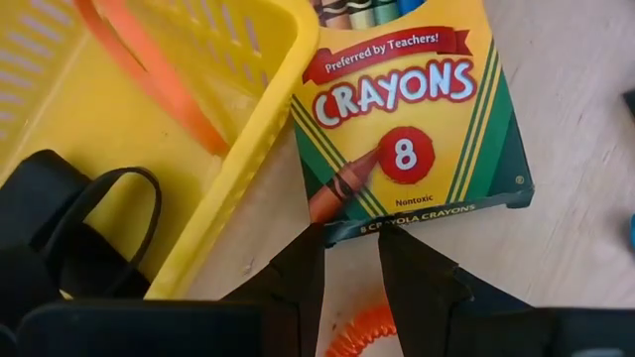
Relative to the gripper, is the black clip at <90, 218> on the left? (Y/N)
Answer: Y
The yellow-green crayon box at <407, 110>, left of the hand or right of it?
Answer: right
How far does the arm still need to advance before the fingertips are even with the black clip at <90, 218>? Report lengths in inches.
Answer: roughly 0.5in
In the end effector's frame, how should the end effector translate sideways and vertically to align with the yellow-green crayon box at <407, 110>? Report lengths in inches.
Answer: right 0.7in / up 1.7in
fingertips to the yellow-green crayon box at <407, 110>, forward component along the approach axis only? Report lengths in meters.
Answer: roughly 0.005m
